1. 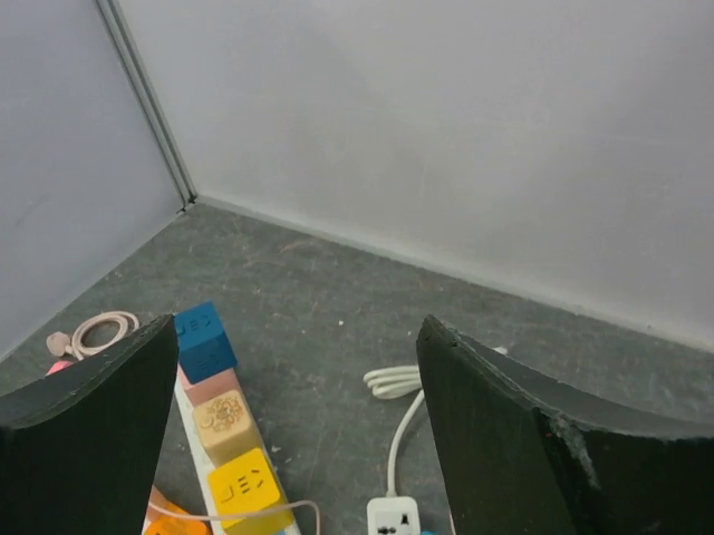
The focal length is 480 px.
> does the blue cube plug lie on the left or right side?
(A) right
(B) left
(B)
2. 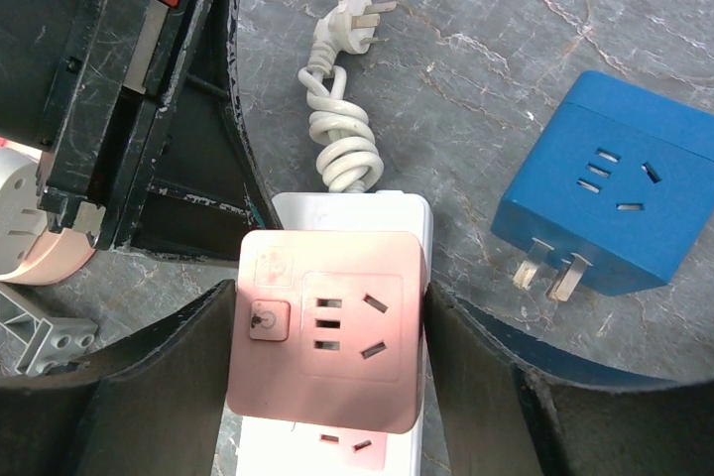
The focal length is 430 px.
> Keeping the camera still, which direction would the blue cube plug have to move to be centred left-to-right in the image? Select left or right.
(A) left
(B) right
(A)
